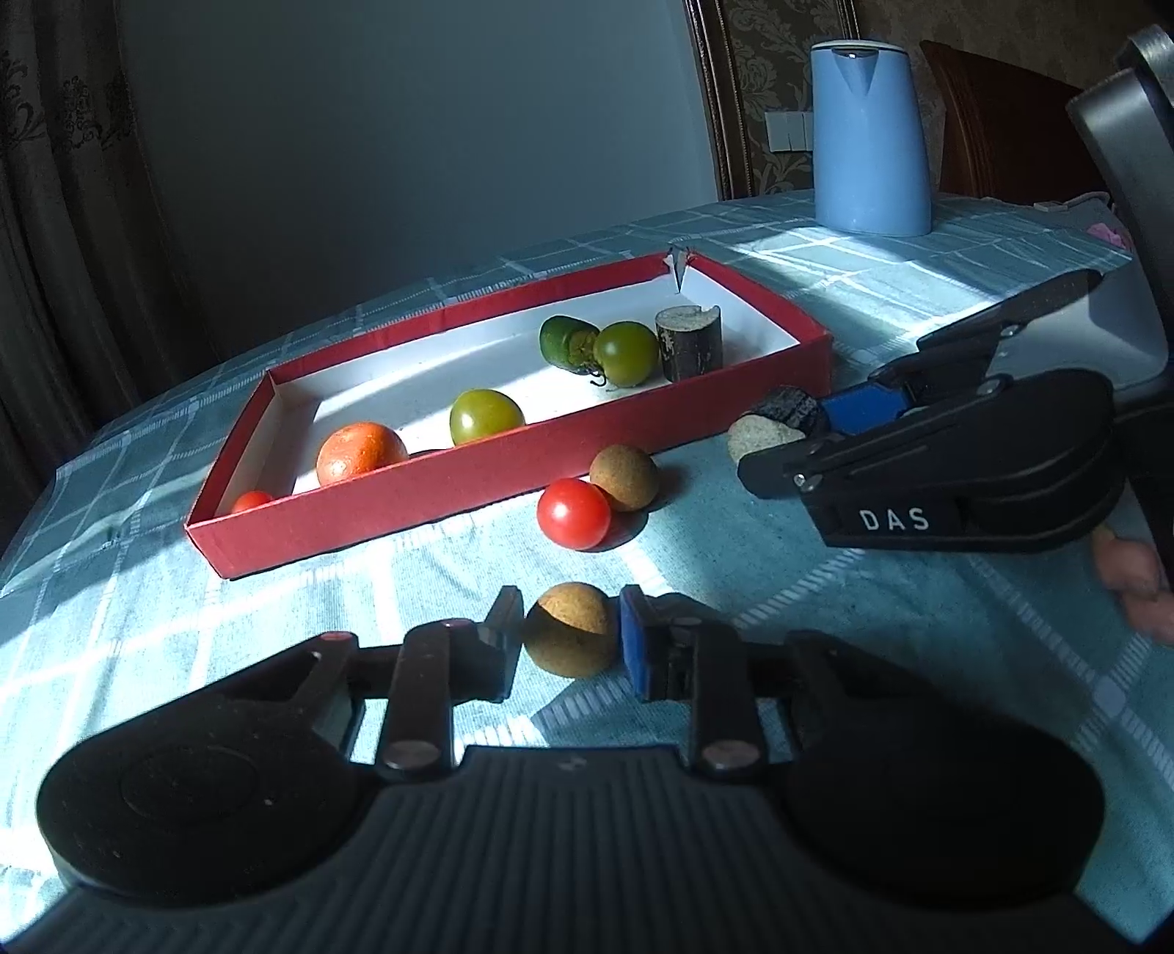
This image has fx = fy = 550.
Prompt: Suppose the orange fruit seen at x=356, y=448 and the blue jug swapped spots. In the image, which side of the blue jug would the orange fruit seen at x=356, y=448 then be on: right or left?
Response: Right.

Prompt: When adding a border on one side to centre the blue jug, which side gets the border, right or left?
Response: Right.

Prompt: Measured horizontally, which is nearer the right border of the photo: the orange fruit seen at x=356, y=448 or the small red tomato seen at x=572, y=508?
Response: The small red tomato.

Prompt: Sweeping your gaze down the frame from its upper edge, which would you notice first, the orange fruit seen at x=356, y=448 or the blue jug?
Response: The blue jug.

